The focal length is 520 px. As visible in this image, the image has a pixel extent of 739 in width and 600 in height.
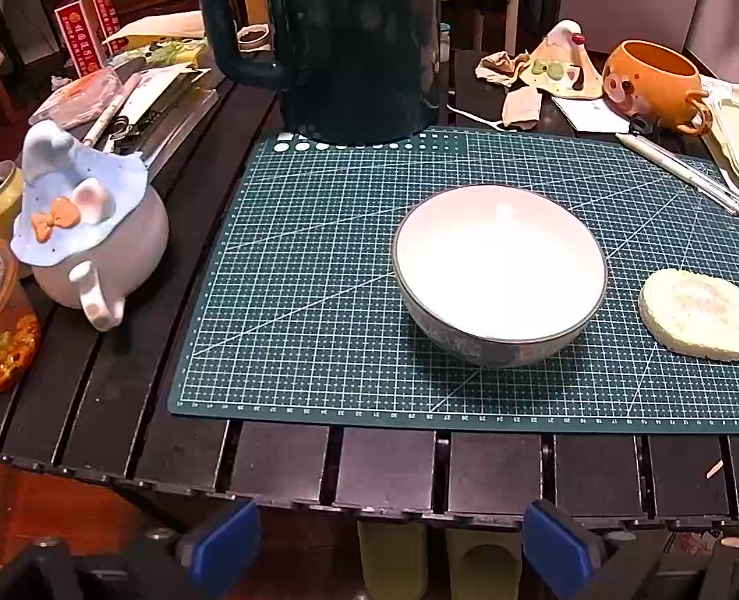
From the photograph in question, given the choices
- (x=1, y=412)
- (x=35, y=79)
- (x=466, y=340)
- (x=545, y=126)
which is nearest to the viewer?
(x=466, y=340)

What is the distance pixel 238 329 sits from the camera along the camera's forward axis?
33.2cm

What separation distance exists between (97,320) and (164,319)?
2.13 inches

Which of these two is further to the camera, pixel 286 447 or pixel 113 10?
pixel 113 10

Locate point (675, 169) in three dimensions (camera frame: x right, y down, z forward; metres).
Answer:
(0.279, -0.133, 0.412)

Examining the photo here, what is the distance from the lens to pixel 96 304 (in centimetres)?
29.5

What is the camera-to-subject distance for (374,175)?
42.1cm

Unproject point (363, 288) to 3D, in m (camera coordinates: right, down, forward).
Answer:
(-0.004, -0.007, 0.346)

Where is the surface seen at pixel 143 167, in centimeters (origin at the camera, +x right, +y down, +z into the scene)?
(-15.9, -9.9, 33.8)

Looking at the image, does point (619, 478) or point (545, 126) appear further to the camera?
point (545, 126)

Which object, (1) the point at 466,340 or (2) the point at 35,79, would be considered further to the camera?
(2) the point at 35,79

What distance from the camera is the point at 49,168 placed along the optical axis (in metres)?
0.275

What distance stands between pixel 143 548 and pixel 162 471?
0.210 metres

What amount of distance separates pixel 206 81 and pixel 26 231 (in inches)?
11.46

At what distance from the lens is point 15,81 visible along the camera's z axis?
181.6 cm

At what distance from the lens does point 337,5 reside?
0.357m

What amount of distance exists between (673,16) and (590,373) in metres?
1.848

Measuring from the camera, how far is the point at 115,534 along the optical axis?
2.350 feet

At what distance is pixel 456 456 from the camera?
0.896 ft

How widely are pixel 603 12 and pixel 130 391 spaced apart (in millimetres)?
1856

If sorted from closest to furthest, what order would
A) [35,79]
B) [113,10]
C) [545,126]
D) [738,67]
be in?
[545,126] → [738,67] → [113,10] → [35,79]

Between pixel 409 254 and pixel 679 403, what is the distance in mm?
191

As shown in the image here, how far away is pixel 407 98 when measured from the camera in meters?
0.428
